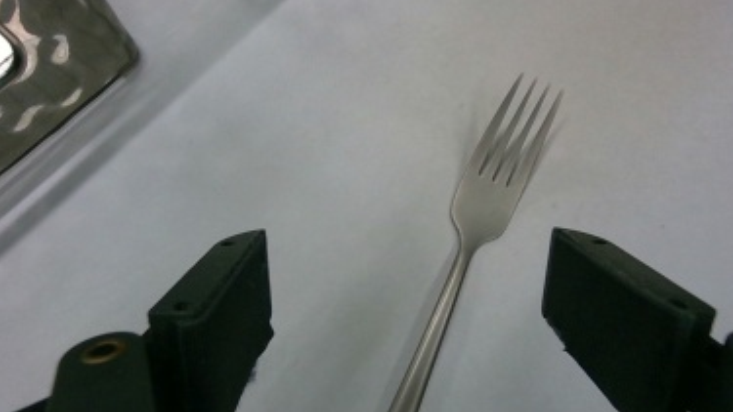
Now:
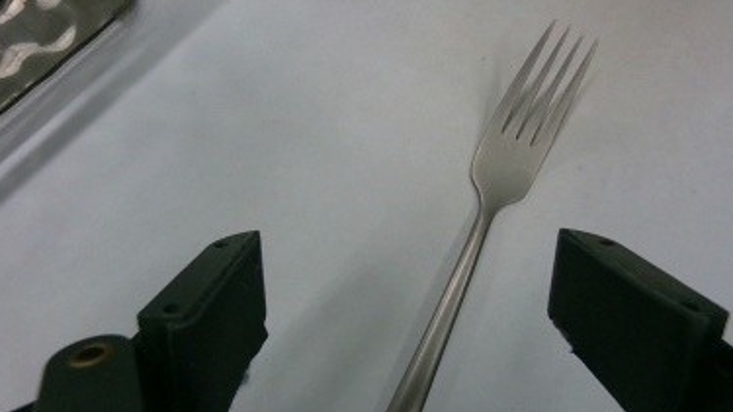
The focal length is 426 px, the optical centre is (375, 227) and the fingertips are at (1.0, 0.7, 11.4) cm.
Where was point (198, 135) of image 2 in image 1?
[195, 181]
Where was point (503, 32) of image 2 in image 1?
[478, 80]
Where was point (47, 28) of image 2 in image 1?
[58, 86]
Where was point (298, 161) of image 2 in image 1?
[289, 203]
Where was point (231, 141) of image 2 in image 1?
[226, 186]
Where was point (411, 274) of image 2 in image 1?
[396, 311]
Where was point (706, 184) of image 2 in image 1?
[673, 219]
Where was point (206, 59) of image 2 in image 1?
[203, 111]
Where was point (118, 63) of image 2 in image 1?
[122, 115]
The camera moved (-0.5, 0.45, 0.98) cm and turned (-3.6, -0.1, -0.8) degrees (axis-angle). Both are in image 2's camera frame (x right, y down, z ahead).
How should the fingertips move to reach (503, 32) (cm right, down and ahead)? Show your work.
Match in image 1: (478, 80)
Lens distortion: small
With the camera's turn undone = (478, 80) rotated by (3.6, 0.1, 0.8) degrees = (484, 51)
Disparity in x = 484 − 503 = -19 px
Pixels from centre = 484 − 375 = 109 px
Depth = (focal length × move right − pixels from centre × move ahead) / disparity = (426 × (-0.5) − 109 × 0.98) / (-19) = (-213 − 106.82) / (-19) = -319.82 / (-19) = 16.8 cm
Right of the camera = (x − centre x) × depth / focal length = (503 − 375) × 16.8 / 426 = 5.0 cm
Down from the camera = (y − centre y) × depth / focal length = (32 − 227) × 16.8 / 426 = -7.7 cm
Offset = (right, down, depth) − fingertips = (5.0, -7.7, 16.8) − (1.0, 0.7, 11.4) = (4.0, -8.4, 5.4) cm
Between the fingers? no
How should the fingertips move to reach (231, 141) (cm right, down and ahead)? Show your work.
Match in image 1: (226, 186)
Lens distortion: small
With the camera's turn undone = (226, 186) rotated by (3.6, 0.1, 0.8) degrees = (226, 157)
Disparity in y = 157 − 141 = 16 px
Pixels from centre = 157 − 227 = -70 px
Depth = (focal length × move down − pixels from centre × move ahead) / disparity = (426 × 0.45 − (-70) × 0.98) / 16 = (191.7 − (-68.6)) / 16 = 260.3 / 16 = 16.3 cm
Right of the camera = (x − centre x) × depth / focal length = (231 − 375) × 16.3 / 426 = -5.5 cm
Down from the camera = (y − centre y) × depth / focal length = (141 − 227) × 16.3 / 426 = -3.3 cm
Offset = (right, down, depth) − fingertips = (-5.5, -3.3, 16.3) − (1.0, 0.7, 11.4) = (-6.5, -4.0, 4.9) cm
Between the fingers? no
